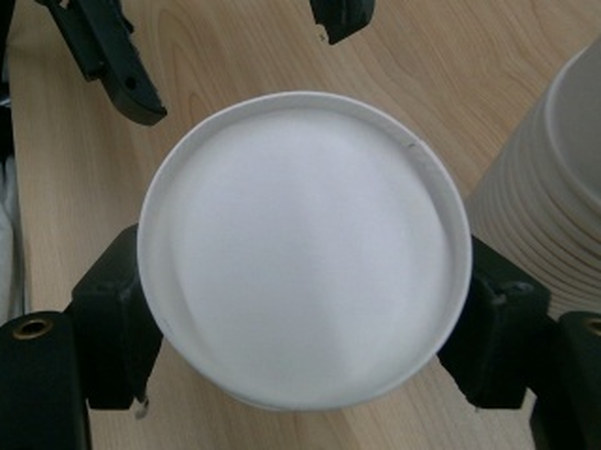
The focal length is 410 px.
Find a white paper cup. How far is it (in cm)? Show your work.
Location: (305, 255)
Edges: (145, 291), (462, 212)
Span in the image = sqrt((462 - 145)^2 + (291 - 212)^2) = 327 px
Real span ≈ 6.0 cm
Depth = focal length * real span / span in the image = 410 * 6.0 / 327 = 7.5 cm
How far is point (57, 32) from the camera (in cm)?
31.3
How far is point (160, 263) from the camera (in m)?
0.077
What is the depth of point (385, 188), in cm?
7.9
